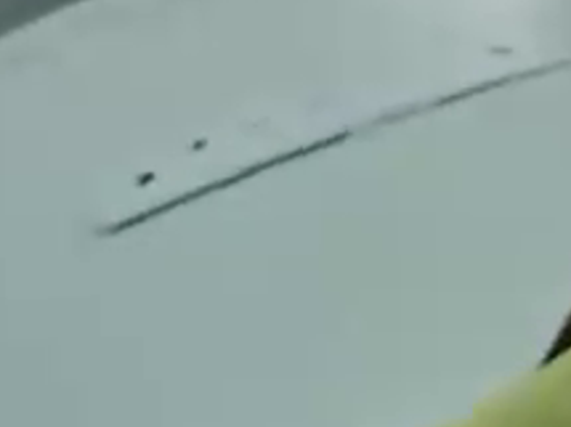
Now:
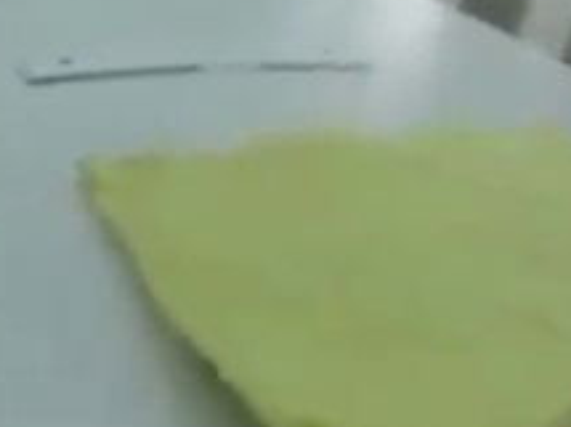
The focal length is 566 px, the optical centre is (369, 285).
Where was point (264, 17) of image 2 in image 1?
[398, 3]
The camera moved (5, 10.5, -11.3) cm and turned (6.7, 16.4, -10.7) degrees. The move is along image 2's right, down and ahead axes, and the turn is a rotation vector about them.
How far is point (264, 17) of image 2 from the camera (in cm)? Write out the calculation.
In image 1: (398, 3)
Lens distortion: too large to triangulate
Estimated depth ≈ 54.3 cm
